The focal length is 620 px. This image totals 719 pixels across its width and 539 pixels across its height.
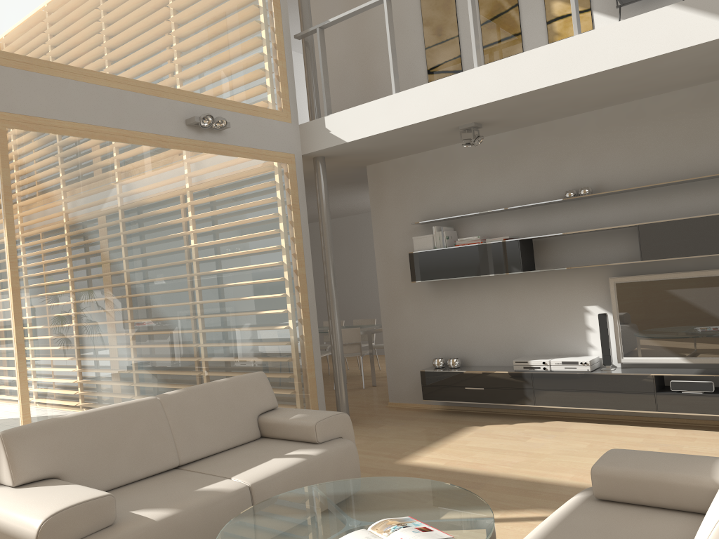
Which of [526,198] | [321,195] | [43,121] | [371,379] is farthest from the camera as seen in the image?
[371,379]

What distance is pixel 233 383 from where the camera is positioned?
4.18m

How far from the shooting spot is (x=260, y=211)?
5.61 m

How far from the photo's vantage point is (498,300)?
606cm

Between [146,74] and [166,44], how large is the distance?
352 mm

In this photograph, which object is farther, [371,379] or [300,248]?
[371,379]

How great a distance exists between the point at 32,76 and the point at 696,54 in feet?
14.5

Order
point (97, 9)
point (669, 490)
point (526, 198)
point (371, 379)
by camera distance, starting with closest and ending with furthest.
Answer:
1. point (669, 490)
2. point (97, 9)
3. point (526, 198)
4. point (371, 379)

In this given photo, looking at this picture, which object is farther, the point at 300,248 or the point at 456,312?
the point at 456,312

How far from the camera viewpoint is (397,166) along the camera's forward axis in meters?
6.73

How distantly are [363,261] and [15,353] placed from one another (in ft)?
27.3

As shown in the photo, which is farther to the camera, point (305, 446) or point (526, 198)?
point (526, 198)

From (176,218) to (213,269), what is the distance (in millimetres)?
517

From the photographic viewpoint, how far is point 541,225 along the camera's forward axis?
5762 millimetres

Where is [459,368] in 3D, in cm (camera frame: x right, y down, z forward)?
(99, 98, 615)

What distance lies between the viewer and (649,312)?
5.13m

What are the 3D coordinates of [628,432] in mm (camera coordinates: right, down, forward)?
(2154, 1309, 4994)

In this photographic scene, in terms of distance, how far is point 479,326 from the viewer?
20.4 ft

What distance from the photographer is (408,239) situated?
21.9ft

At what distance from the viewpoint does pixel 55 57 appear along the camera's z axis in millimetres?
4253

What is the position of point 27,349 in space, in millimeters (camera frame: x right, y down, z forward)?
(-2101, 509, 3942)

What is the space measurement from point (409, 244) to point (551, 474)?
121 inches

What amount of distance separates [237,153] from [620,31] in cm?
315
